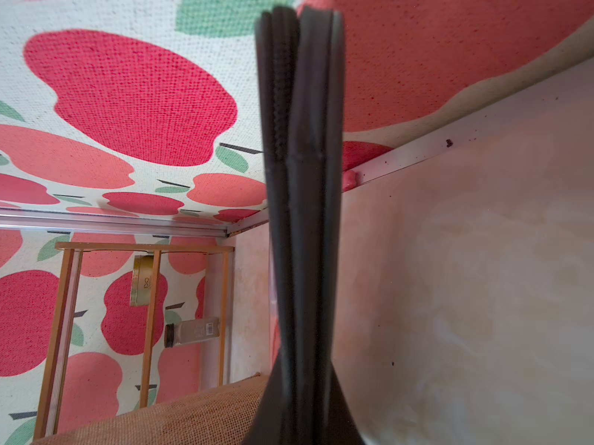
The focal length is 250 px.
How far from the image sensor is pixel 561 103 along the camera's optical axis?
0.123 meters

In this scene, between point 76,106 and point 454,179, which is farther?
point 76,106

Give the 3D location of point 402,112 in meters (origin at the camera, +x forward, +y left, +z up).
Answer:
(0.191, -0.082, 0.080)

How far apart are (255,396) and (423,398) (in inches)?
7.61

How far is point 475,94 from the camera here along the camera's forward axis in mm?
168

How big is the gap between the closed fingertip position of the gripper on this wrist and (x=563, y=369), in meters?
0.124

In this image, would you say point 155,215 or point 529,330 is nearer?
point 529,330

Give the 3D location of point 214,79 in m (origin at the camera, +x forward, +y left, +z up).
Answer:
(0.172, 0.057, 0.093)

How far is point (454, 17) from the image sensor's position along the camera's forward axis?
124 mm

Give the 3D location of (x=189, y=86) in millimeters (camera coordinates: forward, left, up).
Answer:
(179, 78, 92)

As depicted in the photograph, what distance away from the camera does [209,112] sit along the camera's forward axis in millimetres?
208

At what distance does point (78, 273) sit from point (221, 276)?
0.276 m

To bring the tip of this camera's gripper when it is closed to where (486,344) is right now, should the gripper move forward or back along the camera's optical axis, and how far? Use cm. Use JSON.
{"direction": "forward", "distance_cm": 4.5}

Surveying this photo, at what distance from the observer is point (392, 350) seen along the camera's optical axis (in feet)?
0.635

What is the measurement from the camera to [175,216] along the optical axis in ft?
1.957

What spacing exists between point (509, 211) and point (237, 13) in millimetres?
176

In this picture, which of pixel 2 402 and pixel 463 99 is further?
pixel 2 402

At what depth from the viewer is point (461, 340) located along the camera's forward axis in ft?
0.501

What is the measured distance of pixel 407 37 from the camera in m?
0.135

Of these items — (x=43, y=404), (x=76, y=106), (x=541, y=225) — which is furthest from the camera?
(x=43, y=404)

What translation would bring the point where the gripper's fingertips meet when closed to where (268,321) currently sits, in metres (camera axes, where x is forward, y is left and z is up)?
(0.298, 0.046, -0.095)

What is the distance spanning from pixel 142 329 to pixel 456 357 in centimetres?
69.4

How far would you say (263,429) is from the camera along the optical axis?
64mm

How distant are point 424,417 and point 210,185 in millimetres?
352

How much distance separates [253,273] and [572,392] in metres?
0.406

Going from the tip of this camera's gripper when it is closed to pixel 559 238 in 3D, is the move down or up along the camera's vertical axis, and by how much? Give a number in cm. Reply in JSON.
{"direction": "up", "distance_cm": 4.2}

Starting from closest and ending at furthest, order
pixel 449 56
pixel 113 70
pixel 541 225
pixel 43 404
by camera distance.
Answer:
pixel 541 225, pixel 449 56, pixel 113 70, pixel 43 404
